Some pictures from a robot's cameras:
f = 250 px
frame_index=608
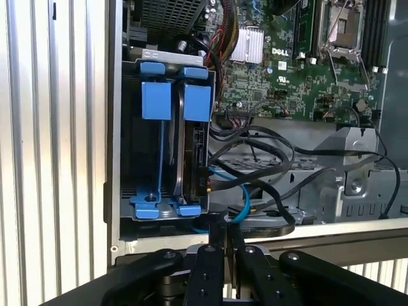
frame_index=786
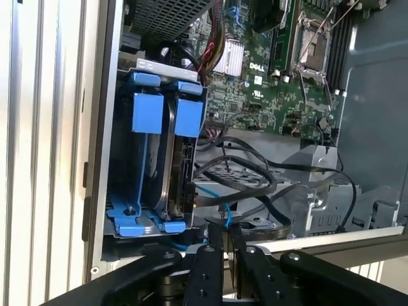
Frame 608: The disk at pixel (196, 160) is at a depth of 20 cm.
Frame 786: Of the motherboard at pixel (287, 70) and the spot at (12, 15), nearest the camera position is the spot at (12, 15).
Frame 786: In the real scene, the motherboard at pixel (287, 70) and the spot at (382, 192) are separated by 21 cm, point to point.
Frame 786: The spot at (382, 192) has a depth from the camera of 34 cm.
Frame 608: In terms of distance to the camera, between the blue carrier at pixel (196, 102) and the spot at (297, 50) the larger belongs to the spot at (297, 50).
